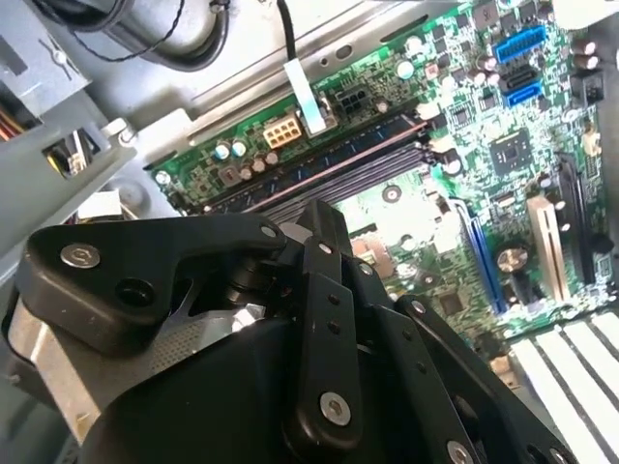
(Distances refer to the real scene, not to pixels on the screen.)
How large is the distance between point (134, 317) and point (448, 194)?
0.21 metres

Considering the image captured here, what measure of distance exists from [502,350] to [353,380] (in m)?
0.26

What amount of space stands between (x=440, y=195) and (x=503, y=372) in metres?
0.15

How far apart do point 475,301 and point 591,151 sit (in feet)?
0.40

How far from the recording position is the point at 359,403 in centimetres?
6.6

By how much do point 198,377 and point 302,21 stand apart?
189 mm

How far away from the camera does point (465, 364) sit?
3.83 inches

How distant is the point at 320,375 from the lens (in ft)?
0.22

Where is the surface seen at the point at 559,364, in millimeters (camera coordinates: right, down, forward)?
(180, 96, 272)

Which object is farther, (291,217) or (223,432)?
(291,217)

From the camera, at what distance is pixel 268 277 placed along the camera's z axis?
4.37 inches

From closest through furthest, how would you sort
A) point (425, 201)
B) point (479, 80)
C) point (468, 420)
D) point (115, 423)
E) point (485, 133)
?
point (115, 423)
point (468, 420)
point (479, 80)
point (485, 133)
point (425, 201)

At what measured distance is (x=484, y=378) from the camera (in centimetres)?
9.4

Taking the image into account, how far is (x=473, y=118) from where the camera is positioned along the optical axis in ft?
0.69

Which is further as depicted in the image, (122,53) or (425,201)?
(425,201)

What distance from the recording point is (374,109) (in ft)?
0.68

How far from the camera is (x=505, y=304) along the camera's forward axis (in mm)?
272

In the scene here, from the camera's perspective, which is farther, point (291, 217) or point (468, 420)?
point (291, 217)

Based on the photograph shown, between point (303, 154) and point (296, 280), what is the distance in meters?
0.13

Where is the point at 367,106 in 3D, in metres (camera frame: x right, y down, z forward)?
(0.031, -0.066, 0.201)

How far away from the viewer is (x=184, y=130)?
0.721ft

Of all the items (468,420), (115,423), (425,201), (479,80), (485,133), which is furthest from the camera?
(425,201)

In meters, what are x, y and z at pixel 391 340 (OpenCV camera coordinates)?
(0.019, 0.025, 0.087)
